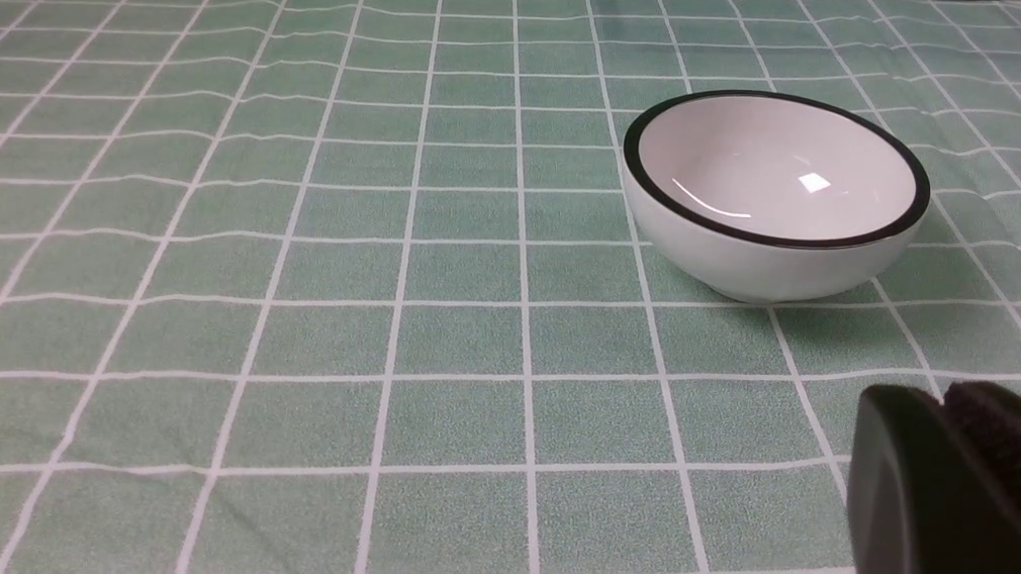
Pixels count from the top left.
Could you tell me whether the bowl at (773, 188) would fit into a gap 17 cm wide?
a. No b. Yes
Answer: b
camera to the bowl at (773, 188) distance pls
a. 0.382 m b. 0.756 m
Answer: a
